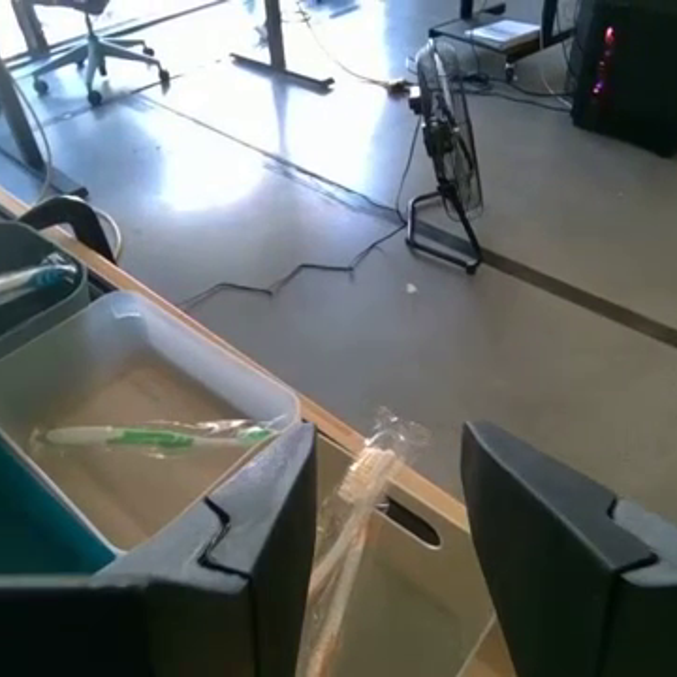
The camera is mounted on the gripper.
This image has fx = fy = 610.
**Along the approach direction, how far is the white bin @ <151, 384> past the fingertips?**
31.3 centimeters.

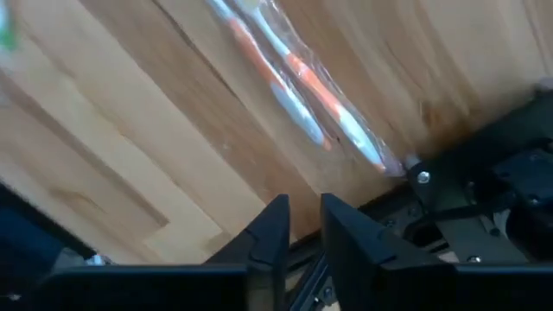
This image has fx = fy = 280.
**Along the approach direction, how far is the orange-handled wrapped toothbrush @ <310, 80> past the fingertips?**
11.1 centimeters.

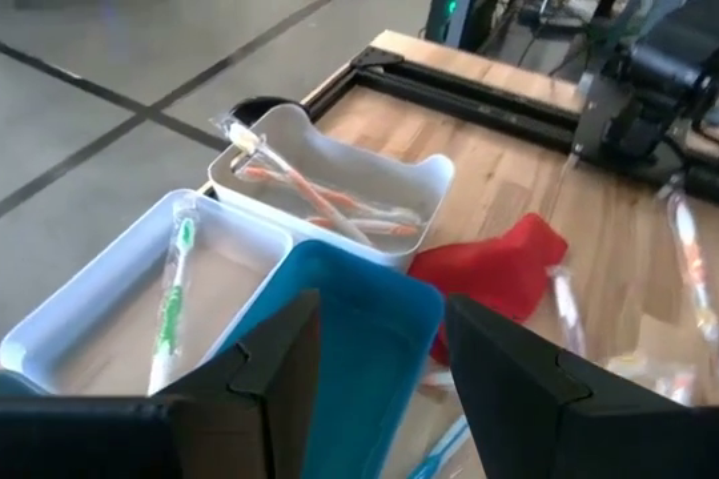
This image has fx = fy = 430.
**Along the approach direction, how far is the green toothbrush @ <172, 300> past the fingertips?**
22.0 centimeters.

